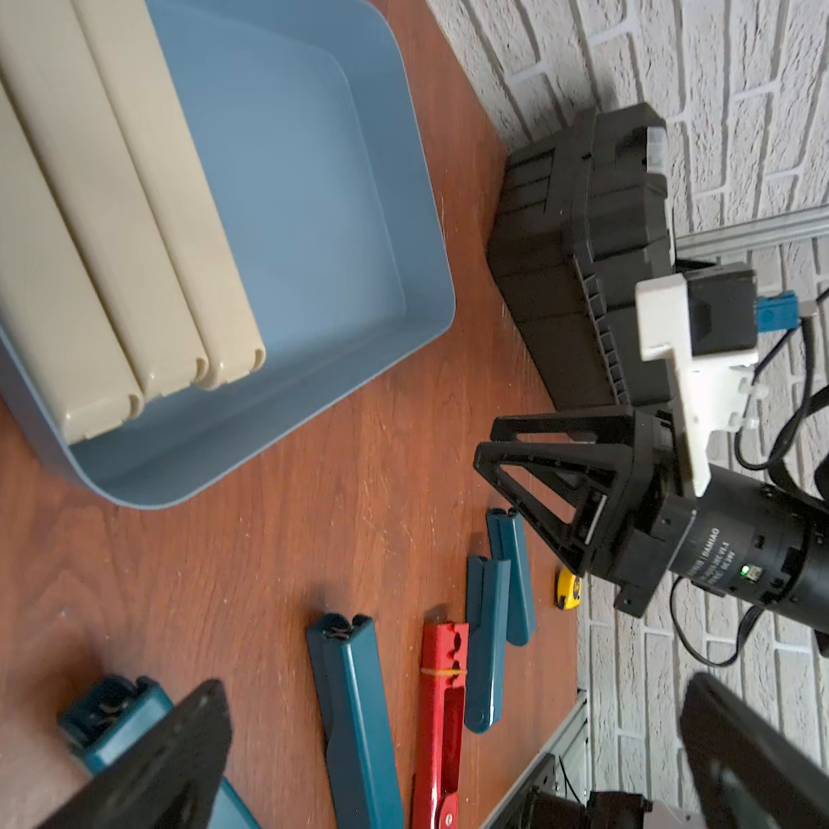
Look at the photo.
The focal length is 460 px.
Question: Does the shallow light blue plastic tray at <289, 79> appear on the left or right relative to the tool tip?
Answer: left

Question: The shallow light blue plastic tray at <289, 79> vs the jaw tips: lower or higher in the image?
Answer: Higher.

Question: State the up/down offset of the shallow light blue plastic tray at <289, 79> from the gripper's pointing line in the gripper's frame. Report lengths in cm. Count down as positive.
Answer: -13.5

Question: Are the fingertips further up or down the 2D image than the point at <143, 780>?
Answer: Up.

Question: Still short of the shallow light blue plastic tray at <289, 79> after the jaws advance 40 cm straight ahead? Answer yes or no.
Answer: No.

